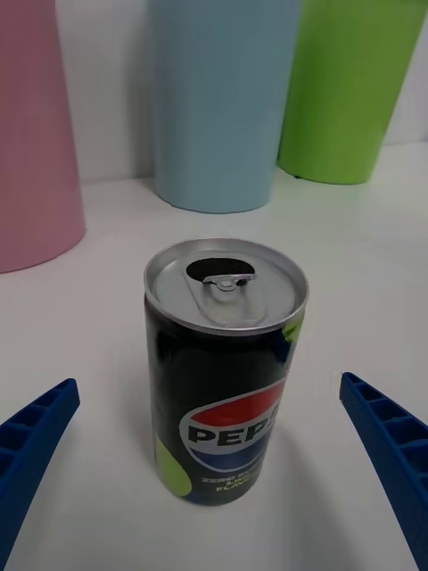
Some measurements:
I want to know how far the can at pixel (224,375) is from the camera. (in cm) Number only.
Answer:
10.0
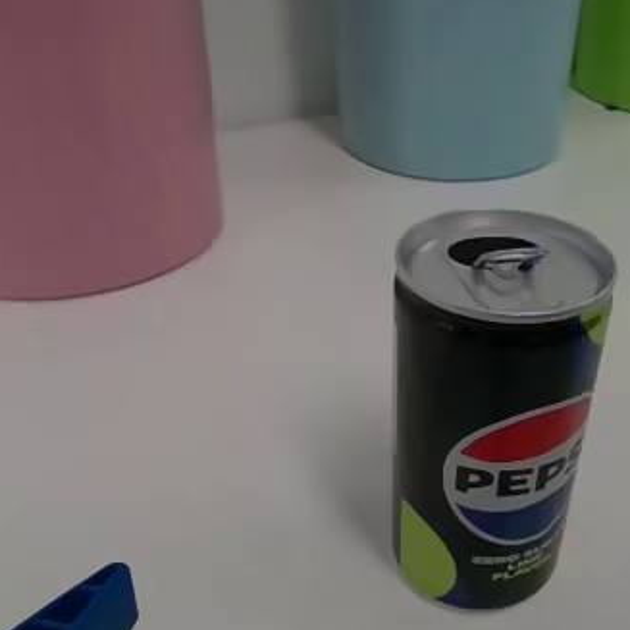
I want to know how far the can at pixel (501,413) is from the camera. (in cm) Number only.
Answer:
17.3
